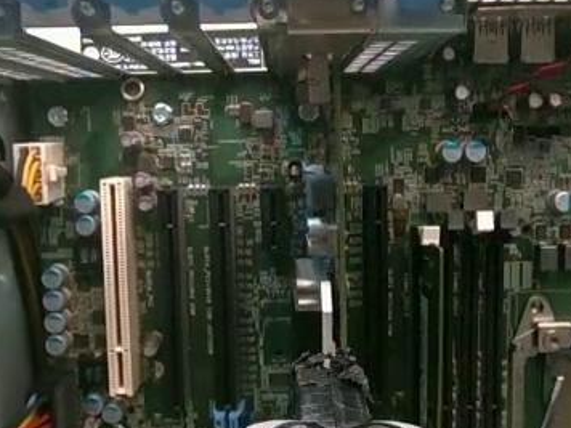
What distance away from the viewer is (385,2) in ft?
0.461

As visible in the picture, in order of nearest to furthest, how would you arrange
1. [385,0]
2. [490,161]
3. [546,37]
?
[385,0], [546,37], [490,161]

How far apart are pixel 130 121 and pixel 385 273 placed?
11.9 centimetres

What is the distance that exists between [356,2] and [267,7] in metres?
0.020

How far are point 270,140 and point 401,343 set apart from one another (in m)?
0.099

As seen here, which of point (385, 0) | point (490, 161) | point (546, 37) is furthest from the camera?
point (490, 161)

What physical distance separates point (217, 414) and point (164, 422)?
0.088 ft

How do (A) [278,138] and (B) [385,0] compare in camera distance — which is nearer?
(B) [385,0]

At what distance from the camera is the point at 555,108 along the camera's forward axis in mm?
250

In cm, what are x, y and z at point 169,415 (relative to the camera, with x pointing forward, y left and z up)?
(26.6, 4.8, -8.4)

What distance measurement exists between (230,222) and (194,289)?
0.033 m

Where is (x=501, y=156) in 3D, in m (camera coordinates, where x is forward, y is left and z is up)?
(0.253, -0.088, 0.024)

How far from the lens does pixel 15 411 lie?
0.253m

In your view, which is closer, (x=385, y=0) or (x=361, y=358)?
(x=385, y=0)

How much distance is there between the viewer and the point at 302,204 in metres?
0.256

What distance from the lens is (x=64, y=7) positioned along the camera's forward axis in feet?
0.466

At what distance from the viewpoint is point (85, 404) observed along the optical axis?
258 millimetres

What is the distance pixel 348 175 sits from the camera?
255 millimetres

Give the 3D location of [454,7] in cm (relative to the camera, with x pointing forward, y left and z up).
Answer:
(14.2, -3.9, 4.7)

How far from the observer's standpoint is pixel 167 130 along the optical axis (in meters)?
0.253

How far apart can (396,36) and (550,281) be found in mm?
154

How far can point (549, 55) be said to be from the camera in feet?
0.771
